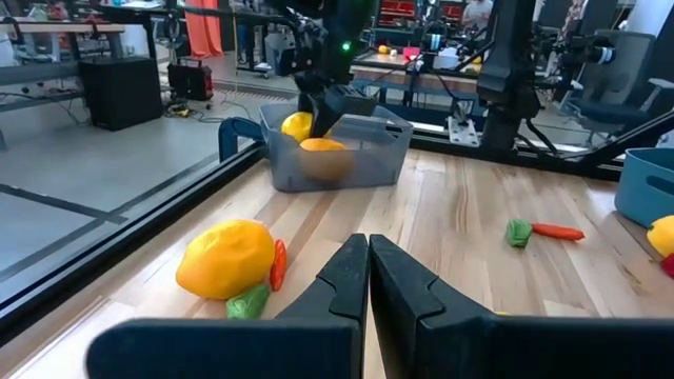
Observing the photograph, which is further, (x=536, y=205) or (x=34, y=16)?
(x=34, y=16)

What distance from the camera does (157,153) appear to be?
273.3 centimetres

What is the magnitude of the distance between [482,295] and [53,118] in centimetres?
424.2

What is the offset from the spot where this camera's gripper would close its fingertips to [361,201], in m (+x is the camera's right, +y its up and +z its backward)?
(0.018, 0.007, -0.325)

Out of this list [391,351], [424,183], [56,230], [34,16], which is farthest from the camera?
[34,16]

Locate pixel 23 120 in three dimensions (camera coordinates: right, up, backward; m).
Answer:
(-2.943, 0.670, -3.152)

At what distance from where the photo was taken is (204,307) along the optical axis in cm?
26.3

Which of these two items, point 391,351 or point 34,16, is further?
point 34,16

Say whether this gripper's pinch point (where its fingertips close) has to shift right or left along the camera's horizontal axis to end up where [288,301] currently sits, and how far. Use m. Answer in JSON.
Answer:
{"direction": "left", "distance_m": 0.051}

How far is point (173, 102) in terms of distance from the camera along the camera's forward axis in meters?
3.71

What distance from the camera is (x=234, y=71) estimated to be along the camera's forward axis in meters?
5.53

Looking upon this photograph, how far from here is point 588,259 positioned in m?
0.36

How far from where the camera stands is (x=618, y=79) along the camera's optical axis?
2934mm

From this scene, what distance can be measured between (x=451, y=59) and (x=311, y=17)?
1.43 m

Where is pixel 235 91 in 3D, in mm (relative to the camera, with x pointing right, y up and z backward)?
(-1454, 1419, -4768)

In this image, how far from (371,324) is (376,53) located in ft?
7.21

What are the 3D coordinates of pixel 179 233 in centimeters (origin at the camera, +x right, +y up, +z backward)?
(-16.2, -4.2, -34.6)

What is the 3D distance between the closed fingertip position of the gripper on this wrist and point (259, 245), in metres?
0.18

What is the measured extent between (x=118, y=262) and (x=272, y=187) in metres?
0.20

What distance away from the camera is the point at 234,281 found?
25.4 centimetres

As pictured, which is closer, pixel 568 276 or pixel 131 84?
pixel 568 276

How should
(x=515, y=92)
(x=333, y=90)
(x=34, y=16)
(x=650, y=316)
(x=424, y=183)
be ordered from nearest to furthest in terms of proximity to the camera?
(x=650, y=316)
(x=333, y=90)
(x=424, y=183)
(x=515, y=92)
(x=34, y=16)

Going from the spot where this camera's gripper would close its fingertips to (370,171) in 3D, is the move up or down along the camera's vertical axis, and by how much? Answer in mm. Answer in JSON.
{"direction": "up", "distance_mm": 48}

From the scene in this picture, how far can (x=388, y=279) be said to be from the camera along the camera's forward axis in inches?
3.03

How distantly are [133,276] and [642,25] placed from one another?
4.72 metres

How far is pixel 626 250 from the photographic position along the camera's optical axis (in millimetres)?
377

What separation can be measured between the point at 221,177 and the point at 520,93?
0.48 meters
